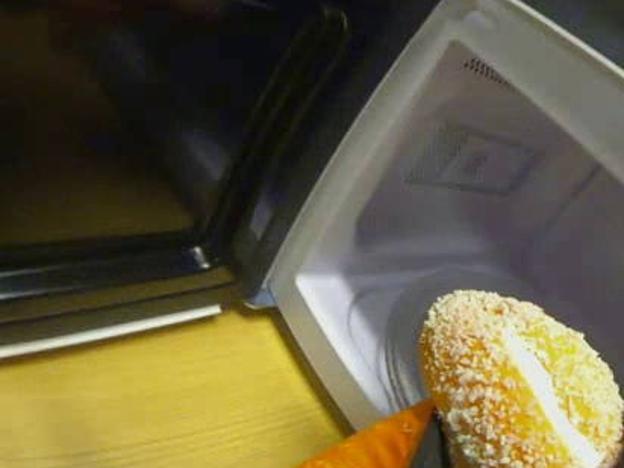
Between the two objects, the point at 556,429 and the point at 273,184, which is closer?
the point at 556,429

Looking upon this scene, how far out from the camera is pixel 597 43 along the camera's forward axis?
1.415 ft

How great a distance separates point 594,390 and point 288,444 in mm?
173

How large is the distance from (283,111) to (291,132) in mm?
13

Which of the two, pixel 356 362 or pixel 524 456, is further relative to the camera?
pixel 356 362

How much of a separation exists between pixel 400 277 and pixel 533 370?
18.9 cm

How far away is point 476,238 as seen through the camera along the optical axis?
33.5cm

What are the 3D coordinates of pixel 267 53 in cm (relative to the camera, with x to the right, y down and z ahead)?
(-2.2, -7.4, 17.4)

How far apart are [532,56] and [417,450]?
0.505 feet

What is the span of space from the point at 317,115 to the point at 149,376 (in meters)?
0.17

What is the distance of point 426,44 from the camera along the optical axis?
0.19 meters

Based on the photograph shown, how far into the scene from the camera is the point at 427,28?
190 mm

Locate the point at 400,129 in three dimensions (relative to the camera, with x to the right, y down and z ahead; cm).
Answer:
(4.0, -5.6, 22.2)

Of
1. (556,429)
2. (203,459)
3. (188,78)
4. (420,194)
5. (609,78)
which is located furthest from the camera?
(420,194)

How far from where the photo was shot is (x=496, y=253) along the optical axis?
0.35 metres

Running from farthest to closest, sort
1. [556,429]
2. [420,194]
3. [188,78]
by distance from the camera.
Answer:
[420,194] → [188,78] → [556,429]

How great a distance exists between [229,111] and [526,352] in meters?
0.15

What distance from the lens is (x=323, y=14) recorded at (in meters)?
0.17

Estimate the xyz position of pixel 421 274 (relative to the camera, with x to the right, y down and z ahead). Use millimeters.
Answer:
(71, 30, 309)

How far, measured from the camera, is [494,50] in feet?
0.55

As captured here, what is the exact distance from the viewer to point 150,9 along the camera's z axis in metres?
0.13

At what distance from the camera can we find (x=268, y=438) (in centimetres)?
23.4

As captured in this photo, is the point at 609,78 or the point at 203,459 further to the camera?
the point at 203,459
